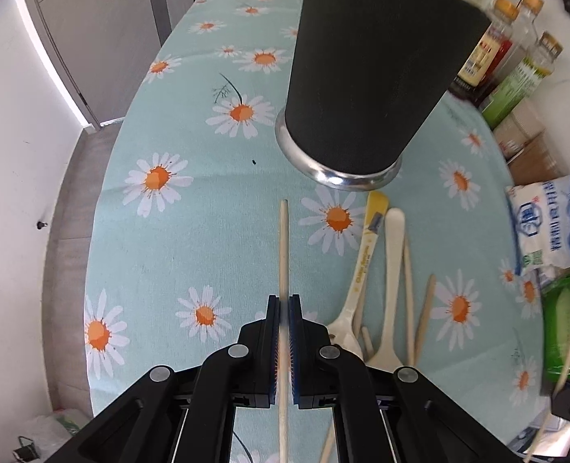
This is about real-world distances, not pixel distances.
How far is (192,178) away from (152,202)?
37mm

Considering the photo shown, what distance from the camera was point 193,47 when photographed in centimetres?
26.0

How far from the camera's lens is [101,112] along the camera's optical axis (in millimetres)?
1143

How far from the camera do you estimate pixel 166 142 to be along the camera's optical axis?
0.199 metres

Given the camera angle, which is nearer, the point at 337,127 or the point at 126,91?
the point at 337,127

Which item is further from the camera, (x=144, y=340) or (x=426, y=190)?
(x=426, y=190)

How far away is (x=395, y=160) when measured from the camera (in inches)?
7.56

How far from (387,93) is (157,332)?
0.205 metres

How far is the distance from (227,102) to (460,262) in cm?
26.5

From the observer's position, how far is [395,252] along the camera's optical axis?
17.6 cm

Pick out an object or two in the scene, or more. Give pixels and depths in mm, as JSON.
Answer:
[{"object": "pale chopstick", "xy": [283, 245], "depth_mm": 135}, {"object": "tall black cup", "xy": [370, 74], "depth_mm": 106}, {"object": "daisy tablecloth", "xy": [187, 229], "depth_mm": 173}]

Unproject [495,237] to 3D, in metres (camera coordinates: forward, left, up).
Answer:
(0.198, -0.224, -0.004)

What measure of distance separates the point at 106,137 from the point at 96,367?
5.456ft

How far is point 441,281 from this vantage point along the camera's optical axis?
0.579 ft

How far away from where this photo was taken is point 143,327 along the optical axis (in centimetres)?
14.6

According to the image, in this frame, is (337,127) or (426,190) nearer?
(337,127)

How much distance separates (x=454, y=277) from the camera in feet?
0.587

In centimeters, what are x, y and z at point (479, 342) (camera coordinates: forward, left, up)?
(16.0, -17.5, -9.8)
